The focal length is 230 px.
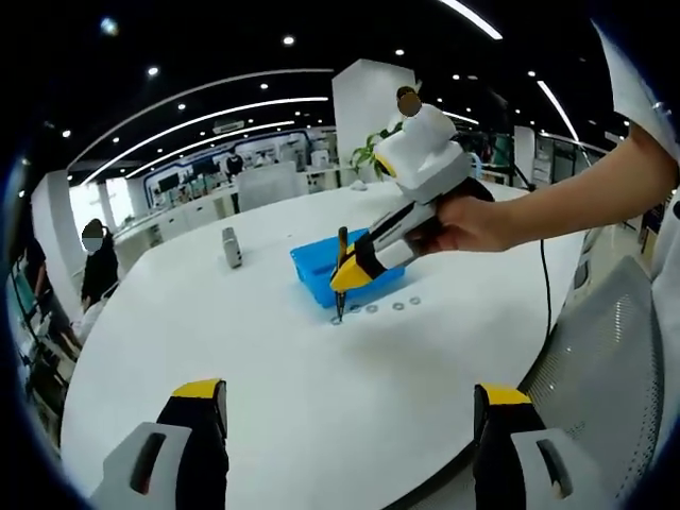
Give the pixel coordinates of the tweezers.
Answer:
(341, 301)

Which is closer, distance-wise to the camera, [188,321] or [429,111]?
[429,111]

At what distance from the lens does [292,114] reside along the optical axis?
3942 millimetres

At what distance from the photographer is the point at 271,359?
0.807ft

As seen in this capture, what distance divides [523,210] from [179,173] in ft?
18.04

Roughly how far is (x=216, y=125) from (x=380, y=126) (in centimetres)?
369.8

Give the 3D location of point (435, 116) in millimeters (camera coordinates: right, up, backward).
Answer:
(66, 127, -138)

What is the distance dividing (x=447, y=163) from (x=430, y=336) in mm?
196

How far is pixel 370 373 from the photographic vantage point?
22.2 cm

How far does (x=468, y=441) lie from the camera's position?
139mm

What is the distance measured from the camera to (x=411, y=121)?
14.4 cm

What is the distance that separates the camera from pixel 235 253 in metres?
0.45

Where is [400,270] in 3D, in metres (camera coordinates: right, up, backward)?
(0.080, 0.008, -0.372)

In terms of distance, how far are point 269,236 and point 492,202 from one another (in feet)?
1.87

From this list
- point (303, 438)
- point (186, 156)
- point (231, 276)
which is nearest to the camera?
point (303, 438)

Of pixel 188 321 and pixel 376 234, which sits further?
pixel 188 321

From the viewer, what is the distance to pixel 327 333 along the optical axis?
27.9cm

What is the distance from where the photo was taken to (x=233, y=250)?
440 mm
